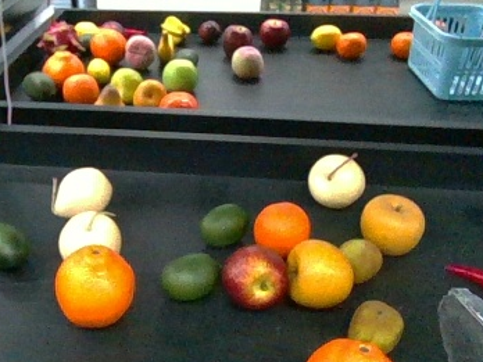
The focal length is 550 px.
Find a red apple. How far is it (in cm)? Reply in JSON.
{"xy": [253, 275], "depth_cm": 66.5}
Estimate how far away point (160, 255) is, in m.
0.792
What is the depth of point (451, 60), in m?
1.338
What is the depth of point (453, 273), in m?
0.759
